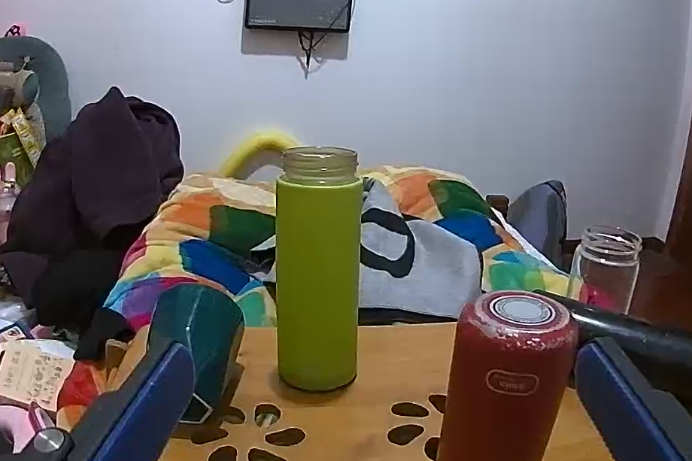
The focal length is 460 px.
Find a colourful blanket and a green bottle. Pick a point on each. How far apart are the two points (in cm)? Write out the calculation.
Colourful blanket: pixel (207, 232), depth ~ 82.9 cm
Green bottle: pixel (317, 184), depth ~ 30.5 cm
Offset across the image ~ 29.7 cm
Depth offset = 82.9 - 30.5 = 52.4 cm
Straight-line distance = sqrt(offset across the image**2 + depth offset**2) = sqrt(29.7**2 + 52.4**2) = 60.2 cm
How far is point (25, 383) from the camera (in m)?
0.486
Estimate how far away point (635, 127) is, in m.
2.191
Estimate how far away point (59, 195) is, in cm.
80.1
